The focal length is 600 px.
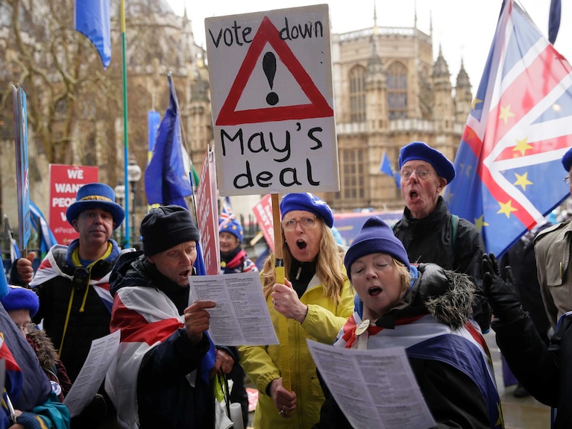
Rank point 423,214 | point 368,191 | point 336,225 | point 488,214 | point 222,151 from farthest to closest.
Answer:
point 368,191 > point 336,225 > point 488,214 > point 423,214 > point 222,151

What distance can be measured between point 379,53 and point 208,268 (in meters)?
56.3

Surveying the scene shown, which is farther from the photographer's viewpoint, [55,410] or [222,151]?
[222,151]

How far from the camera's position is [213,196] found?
2.74 m

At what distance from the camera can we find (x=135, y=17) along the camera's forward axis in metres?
19.9

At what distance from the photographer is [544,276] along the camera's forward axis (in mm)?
3540

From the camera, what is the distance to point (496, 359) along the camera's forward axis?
8.37 meters

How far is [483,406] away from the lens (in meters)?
2.15

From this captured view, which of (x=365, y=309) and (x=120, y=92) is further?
(x=120, y=92)

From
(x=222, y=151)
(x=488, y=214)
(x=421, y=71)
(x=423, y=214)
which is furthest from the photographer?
(x=421, y=71)

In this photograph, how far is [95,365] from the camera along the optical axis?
8.66 feet

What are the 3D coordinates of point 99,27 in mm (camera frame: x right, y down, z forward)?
(-2602, -2612, 8301)

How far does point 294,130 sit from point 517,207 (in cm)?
239

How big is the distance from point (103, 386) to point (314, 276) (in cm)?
124

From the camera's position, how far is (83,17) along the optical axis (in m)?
8.21

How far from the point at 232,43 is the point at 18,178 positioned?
1.82 meters

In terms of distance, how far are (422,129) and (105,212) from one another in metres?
48.9

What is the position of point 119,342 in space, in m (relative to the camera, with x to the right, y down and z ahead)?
(-0.77, 0.60, 2.76)

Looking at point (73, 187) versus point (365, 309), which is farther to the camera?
point (73, 187)

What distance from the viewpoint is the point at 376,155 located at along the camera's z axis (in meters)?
49.8

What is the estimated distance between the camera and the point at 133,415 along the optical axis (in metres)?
2.74

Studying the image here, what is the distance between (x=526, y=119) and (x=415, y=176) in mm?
1641

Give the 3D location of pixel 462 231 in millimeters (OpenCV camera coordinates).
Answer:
(981, 95, 3309)
